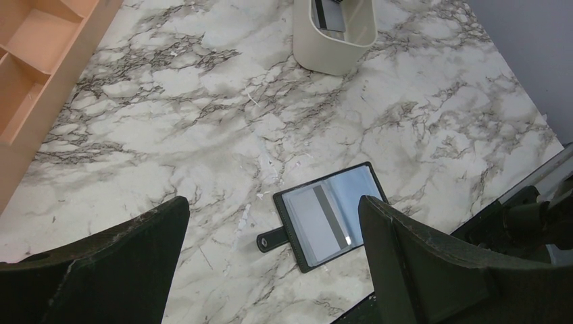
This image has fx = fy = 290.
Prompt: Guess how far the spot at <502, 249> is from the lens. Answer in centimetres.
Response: 44.6 cm from the camera.

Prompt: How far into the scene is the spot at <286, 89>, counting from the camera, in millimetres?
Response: I'd say 427 mm.

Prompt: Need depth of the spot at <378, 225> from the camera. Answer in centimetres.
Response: 12.3 cm, roughly.

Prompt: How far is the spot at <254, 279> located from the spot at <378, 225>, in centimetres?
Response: That's roughly 25.1 cm.

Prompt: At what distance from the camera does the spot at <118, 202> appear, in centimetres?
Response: 31.7 cm, roughly.

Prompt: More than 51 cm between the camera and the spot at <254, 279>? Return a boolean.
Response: False

